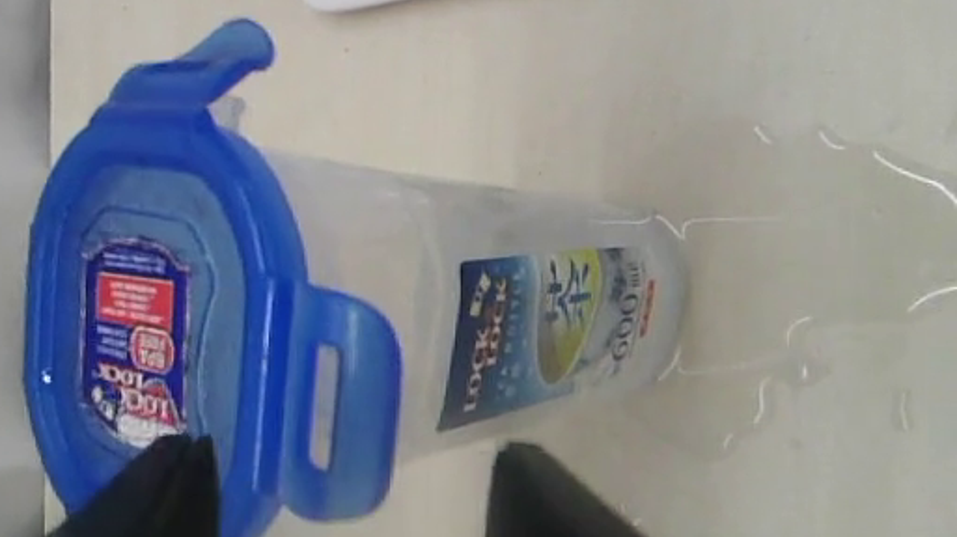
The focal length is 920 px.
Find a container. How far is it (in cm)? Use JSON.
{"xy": [336, 319], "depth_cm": 13.9}
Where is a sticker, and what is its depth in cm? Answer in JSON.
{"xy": [133, 282], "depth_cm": 16.6}
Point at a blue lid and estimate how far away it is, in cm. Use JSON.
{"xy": [176, 317], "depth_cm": 15.8}
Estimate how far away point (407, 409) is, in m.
0.180
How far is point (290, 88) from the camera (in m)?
0.389
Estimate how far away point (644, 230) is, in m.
0.264
